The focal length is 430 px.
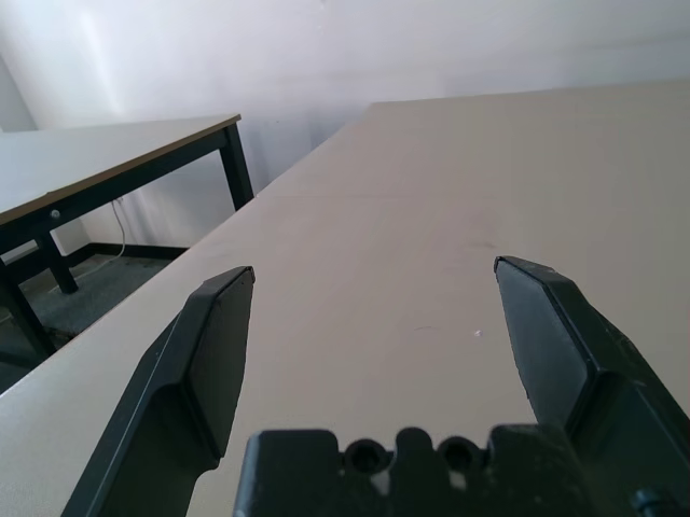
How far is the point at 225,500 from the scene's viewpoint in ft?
0.645

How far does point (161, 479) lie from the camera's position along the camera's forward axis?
7.3 cm

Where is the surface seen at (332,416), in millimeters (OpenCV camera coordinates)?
(-7, 85, 232)

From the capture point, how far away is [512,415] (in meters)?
0.217

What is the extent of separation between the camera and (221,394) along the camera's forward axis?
0.094 metres

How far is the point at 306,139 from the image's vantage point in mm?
1727

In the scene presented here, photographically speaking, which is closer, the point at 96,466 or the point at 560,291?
the point at 96,466

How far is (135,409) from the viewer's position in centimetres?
7.1

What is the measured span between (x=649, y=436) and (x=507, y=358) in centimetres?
19.8

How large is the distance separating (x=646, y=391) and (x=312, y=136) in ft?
5.688

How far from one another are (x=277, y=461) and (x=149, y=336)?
0.991ft

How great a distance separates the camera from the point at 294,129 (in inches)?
67.89

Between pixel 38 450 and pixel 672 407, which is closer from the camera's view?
pixel 672 407

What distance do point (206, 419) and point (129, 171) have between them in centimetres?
112.8

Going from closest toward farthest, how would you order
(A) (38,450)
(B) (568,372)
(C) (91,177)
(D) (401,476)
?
(D) (401,476) → (B) (568,372) → (A) (38,450) → (C) (91,177)

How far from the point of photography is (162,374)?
7.8cm

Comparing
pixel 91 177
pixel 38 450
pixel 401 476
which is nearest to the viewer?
pixel 401 476

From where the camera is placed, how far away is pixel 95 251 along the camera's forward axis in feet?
8.598

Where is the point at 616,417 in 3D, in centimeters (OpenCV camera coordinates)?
(4.6, 2.7, 7.1)

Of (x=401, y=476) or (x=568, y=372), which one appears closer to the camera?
(x=401, y=476)

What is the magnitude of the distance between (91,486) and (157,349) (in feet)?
0.092

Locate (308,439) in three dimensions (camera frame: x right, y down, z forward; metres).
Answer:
(-0.005, 0.026, 0.062)

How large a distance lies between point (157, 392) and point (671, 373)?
0.859 feet
